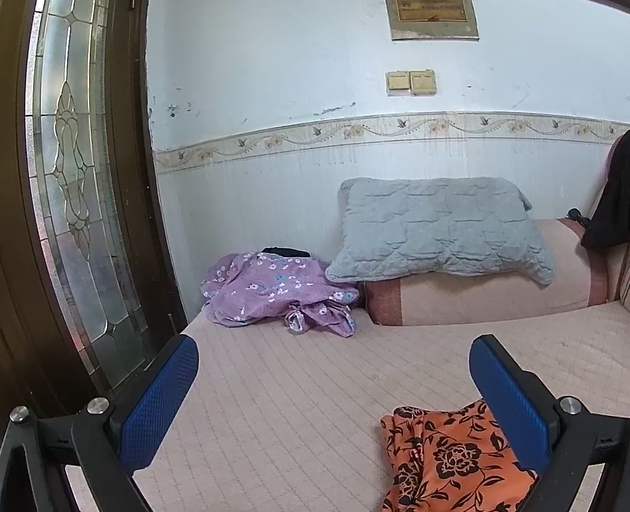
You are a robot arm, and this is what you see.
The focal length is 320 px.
Input: What's farther from the viewpoint: the spot at [430, 256] or the spot at [161, 135]?
Output: My answer is the spot at [161, 135].
Input: Is the spot at [123, 298] more remote from the camera than the spot at [161, 324]? Answer yes or no.
Output: no
Input: Find the depth of the spot at [173, 318].
Output: 1.31 m, roughly.
Input: So which is further, the spot at [195, 260] or the spot at [415, 39]?
Output: The farther one is the spot at [195, 260].
